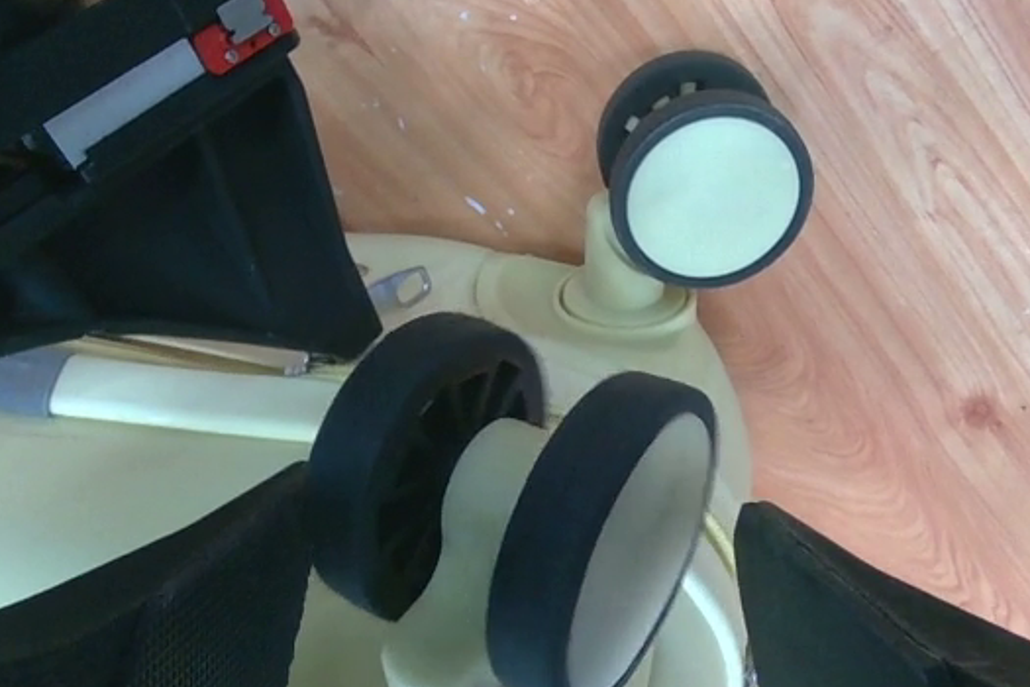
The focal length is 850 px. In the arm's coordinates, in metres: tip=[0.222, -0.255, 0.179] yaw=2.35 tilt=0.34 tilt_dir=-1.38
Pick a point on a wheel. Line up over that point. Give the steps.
Wheel: pixel (446, 377)
Spot straight below the gripper: (528, 501)
Offset right in the picture ≈ -0.014 m
Offset up in the picture ≈ 0.025 m
Picture right, in the arm's axes = (cos(yaw), sin(yaw)) = (cos(2.35), sin(2.35)) = (-0.703, 0.711)
Picture up, in the arm's axes = (-sin(yaw), cos(yaw)) = (-0.711, -0.703)
Move = offset right × picture right + offset up × picture up = -0.014 × (-0.703, 0.711) + 0.025 × (-0.711, -0.703) = (-0.008, -0.028) m
Goal = tip + move = (0.222, -0.255) + (-0.008, -0.028) = (0.214, -0.283) m
Distance to move = √((-0.008)² + (-0.028)²) = 0.029 m
Lined up before the move (within 0.02 m)? 0.029 ≥ 0.02, so no
